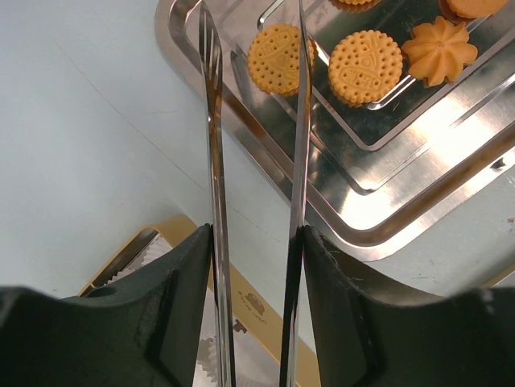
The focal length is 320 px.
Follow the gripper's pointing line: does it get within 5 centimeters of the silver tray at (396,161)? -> no
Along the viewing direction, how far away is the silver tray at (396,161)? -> Roughly 22.6 centimeters from the viewpoint.
